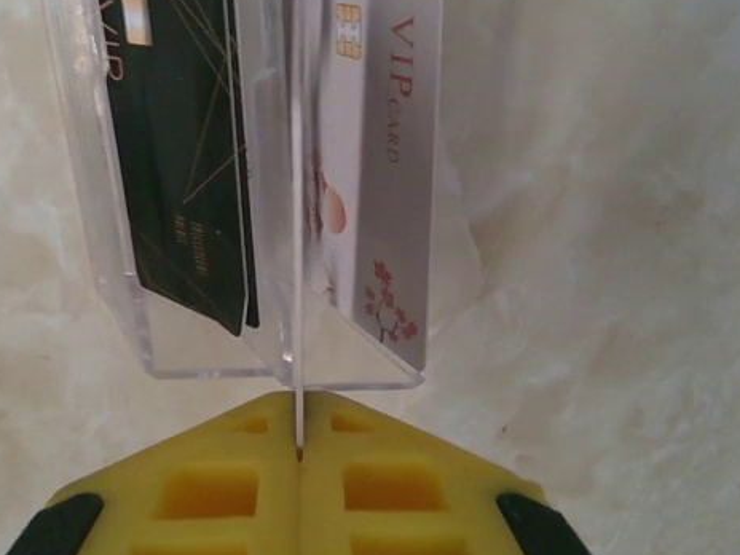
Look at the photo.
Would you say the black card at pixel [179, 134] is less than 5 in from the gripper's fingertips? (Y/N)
Y

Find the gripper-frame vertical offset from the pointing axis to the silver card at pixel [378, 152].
up 0.8 in

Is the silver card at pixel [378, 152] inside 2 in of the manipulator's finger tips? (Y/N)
N

